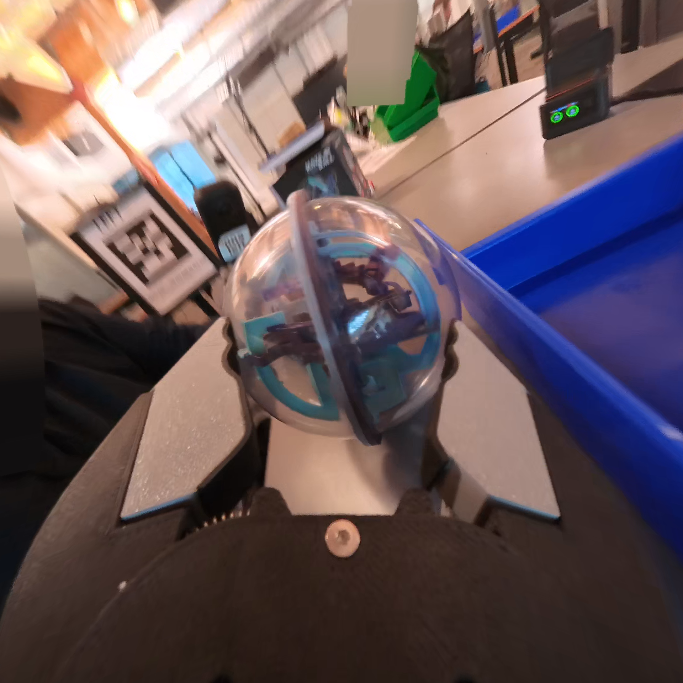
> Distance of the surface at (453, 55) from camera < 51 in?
No.
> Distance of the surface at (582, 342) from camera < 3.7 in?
No.
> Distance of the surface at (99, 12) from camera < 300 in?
Yes.
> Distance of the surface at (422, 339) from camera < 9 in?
Yes.
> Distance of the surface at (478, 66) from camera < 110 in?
No.
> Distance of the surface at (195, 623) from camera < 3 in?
Yes.
